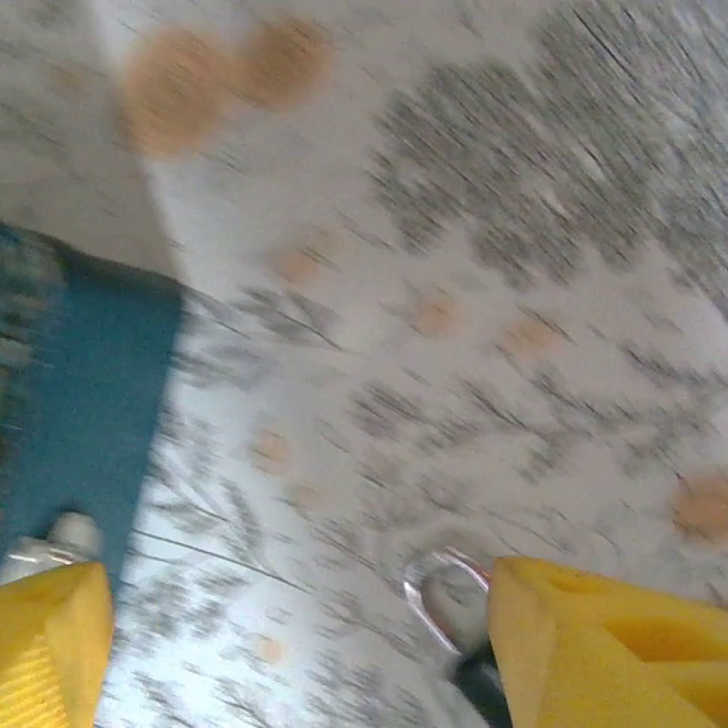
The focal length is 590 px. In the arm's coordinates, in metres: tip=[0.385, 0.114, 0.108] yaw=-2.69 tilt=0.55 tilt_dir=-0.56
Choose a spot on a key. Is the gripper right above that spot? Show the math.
Key: at (440, 584)
Where the gripper would land: (391, 481)
Error right in the picture ≈ 0.015 m
Error up in the picture ≈ -0.032 m
Picture right, in the arm's axes = (cos(yaw), sin(yaw)) = (cos(-2.69), sin(-2.69)) = (-0.900, -0.436)
Picture up, in the arm's axes = (-sin(yaw), cos(yaw)) = (0.436, -0.900)
Move = error right · picture right + error up · picture up = 0.015 · (-0.900, -0.436) + (-0.032) · (0.436, -0.900) = (-0.027, 0.022) m
New position = tip + move = (0.385, 0.114) + (-0.027, 0.022) = (0.358, 0.136) m
Distance to move = √((-0.027)² + 0.022²) = 0.035 m
Lined up (within 0.02 m)? 0.035 ≥ 0.02, so no
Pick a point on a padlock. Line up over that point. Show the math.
Padlock: at (487, 689)
Where the gripper would land: (391, 481)
Error right in the picture ≈ 0.028 m
Error up in the picture ≈ -0.059 m
Picture right, in the arm's axes = (cos(yaw), sin(yaw)) = (cos(-2.69), sin(-2.69)) = (-0.900, -0.436)
Picture up, in the arm's axes = (-sin(yaw), cos(yaw)) = (0.436, -0.900)
Move = error right · picture right + error up · picture up = 0.028 · (-0.900, -0.436) + (-0.059) · (0.436, -0.900) = (-0.051, 0.041) m
New position = tip + move = (0.385, 0.114) + (-0.051, 0.041) = (0.334, 0.155) m
Distance to move = √((-0.051)² + 0.041²) = 0.065 m
Already lined up (within 0.02 m)? 0.065 ≥ 0.02, so no
